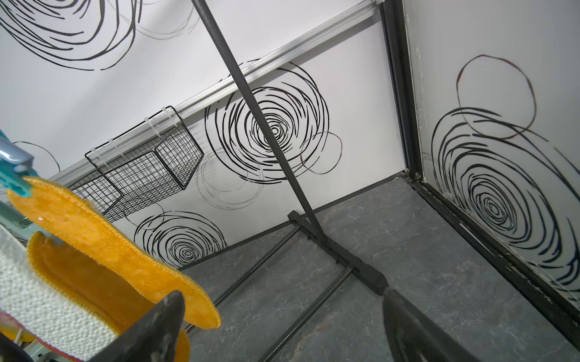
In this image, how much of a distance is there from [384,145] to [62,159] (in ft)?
2.842

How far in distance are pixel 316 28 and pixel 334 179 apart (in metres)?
0.357

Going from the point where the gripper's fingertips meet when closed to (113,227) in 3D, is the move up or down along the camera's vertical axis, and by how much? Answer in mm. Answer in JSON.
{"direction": "up", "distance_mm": 23}

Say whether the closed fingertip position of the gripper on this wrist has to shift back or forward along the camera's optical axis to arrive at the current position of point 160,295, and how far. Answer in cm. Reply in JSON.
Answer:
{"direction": "forward", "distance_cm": 4.6}

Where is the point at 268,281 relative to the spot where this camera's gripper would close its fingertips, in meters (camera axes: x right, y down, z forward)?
(-0.040, 0.180, 0.398)

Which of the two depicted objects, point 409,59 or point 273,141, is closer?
point 273,141

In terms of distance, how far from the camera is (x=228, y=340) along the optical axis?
0.426 meters

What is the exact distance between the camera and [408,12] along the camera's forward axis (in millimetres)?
374

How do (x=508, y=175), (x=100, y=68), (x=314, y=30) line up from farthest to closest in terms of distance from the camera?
1. (x=100, y=68)
2. (x=314, y=30)
3. (x=508, y=175)

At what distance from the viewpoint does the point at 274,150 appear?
362 millimetres

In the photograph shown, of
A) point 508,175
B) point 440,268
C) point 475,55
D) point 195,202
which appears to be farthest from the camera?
point 195,202

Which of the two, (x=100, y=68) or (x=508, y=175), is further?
(x=100, y=68)

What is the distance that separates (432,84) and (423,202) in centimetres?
23.1

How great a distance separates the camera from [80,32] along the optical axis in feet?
1.313

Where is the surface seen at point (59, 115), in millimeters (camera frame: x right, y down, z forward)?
(-530, -143, 477)

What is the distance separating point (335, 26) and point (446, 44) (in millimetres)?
197

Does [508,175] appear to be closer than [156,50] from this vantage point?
Yes

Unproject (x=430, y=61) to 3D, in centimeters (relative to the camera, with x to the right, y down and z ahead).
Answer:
(27.0, -20.3, 37.2)

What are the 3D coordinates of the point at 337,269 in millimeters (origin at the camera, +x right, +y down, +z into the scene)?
(115, 179, 433)

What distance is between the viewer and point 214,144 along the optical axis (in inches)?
21.67

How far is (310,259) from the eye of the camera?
19.11 inches

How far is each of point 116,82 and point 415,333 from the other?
2.037ft

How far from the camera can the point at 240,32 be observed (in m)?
0.420

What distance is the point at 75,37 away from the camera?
40.4 cm

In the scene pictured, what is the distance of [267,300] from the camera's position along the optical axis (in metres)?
0.455

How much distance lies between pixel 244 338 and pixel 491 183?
0.532 metres

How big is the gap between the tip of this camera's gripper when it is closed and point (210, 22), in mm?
317
